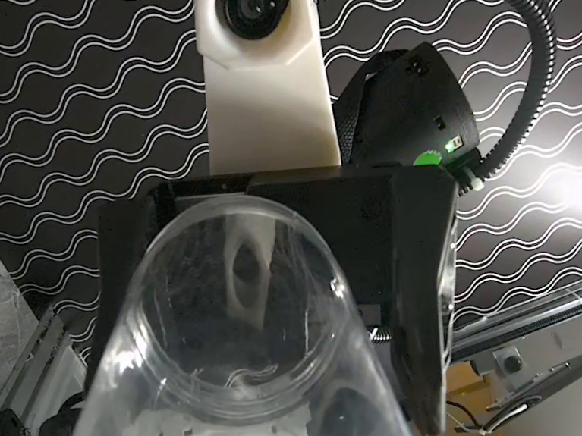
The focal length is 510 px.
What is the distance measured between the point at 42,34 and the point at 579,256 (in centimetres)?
77.1

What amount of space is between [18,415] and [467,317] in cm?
62.5

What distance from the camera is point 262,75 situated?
0.575 feet

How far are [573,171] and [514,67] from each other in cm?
16.4

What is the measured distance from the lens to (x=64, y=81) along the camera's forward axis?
0.618m

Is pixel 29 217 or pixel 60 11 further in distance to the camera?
pixel 29 217

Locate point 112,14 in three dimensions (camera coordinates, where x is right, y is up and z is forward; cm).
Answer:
(-21.2, 22.1, 60.3)

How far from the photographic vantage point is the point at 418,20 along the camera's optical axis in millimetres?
642

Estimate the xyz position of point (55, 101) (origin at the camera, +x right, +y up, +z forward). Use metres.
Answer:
(-0.294, 0.134, 0.623)

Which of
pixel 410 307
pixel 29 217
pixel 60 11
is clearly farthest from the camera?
pixel 29 217

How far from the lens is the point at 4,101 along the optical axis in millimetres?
616

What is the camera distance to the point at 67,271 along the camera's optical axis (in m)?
0.688

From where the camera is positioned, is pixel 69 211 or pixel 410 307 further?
pixel 69 211

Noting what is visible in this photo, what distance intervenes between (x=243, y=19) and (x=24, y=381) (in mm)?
583

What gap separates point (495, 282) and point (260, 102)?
67.3 cm

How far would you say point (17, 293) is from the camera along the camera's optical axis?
652 mm

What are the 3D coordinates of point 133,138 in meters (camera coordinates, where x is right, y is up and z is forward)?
(-0.204, 0.093, 0.646)

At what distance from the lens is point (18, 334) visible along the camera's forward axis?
61.9 cm

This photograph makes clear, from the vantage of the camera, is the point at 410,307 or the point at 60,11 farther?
the point at 60,11

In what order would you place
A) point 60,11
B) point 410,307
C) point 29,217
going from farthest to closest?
point 29,217
point 60,11
point 410,307

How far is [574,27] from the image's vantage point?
2.194ft

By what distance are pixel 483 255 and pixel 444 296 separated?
0.620 m

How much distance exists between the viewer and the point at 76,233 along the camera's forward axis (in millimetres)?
673
